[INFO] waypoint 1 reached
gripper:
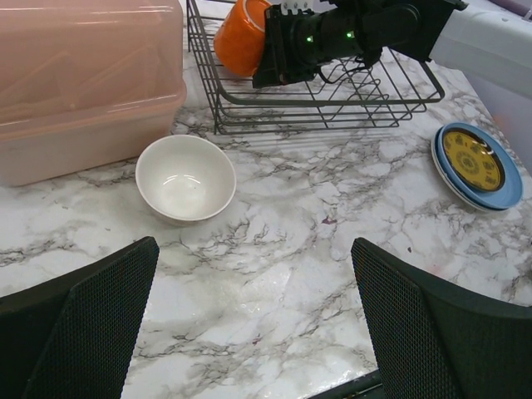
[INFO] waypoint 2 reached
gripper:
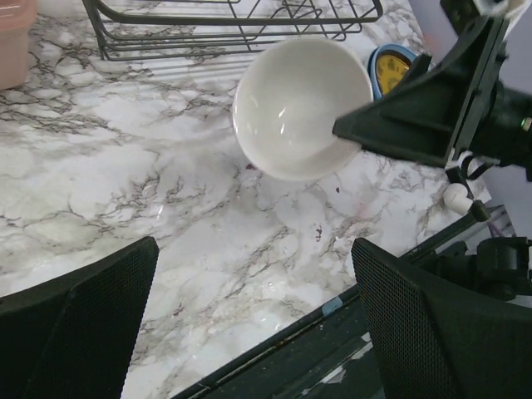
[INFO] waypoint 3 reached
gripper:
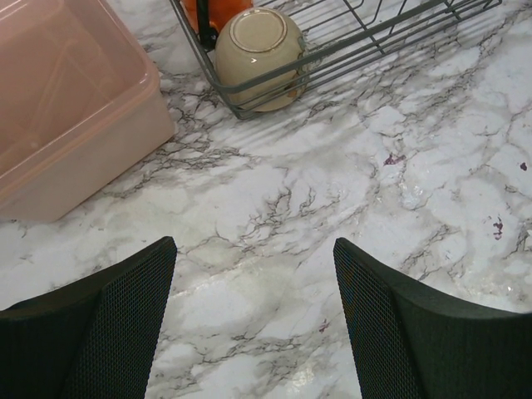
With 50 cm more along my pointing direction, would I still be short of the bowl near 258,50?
nope
